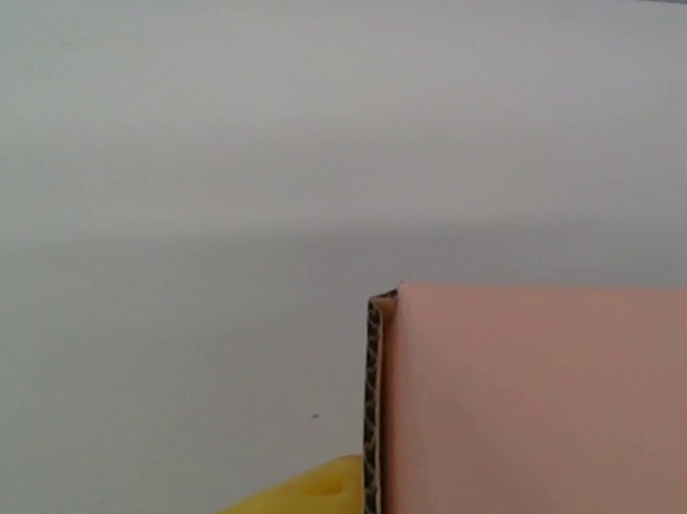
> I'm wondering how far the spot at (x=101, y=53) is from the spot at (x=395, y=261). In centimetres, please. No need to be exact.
22
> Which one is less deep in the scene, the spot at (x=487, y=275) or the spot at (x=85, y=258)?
spot at (x=85, y=258)
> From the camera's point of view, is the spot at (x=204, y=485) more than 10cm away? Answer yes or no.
Yes
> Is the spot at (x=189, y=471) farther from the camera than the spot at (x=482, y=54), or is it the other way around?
spot at (x=482, y=54)
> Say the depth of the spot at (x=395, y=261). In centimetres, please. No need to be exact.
32
